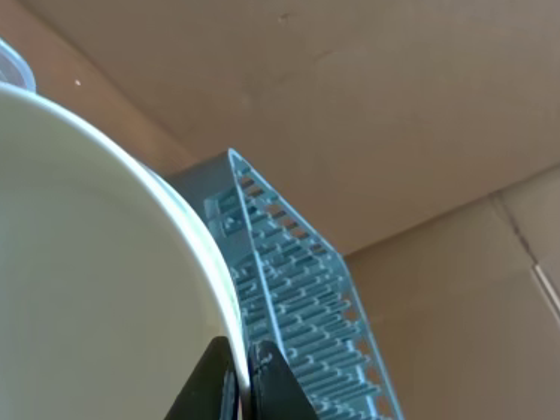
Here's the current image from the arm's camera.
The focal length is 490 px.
point (426, 201) z-depth: 1.15 meters
point (323, 186) camera depth: 0.99 meters
depth order point (6, 353) vs point (450, 359) - farther: point (450, 359)
point (342, 11) camera range: 0.64 meters
depth of point (429, 356): 1.14 meters
camera depth of point (277, 20): 0.63 meters
